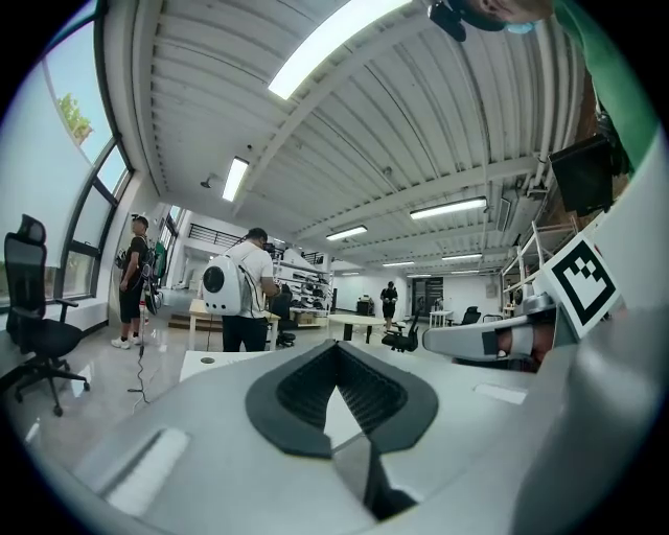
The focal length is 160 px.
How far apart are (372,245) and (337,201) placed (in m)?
2.125

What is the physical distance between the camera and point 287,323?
2.574 meters

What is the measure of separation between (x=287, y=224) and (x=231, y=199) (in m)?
1.805

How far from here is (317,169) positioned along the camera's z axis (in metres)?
2.069

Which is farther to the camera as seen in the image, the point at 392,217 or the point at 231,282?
the point at 392,217

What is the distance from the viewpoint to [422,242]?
372.6cm

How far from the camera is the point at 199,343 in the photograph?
1.900m

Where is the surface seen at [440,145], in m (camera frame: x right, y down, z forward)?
(1.241, -1.381, 1.347)

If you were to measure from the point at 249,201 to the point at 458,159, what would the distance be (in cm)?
366.0

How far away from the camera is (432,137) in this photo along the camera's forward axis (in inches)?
50.24

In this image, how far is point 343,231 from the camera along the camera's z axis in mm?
3385

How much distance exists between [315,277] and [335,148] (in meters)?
3.548

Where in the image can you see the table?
(221,363)

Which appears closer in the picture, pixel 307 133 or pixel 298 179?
pixel 307 133

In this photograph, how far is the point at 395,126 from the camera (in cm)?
127.1

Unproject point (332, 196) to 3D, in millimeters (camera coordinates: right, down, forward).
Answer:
(-2, -1230, 2707)

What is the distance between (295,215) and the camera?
3531 mm

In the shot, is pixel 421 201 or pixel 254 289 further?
pixel 421 201
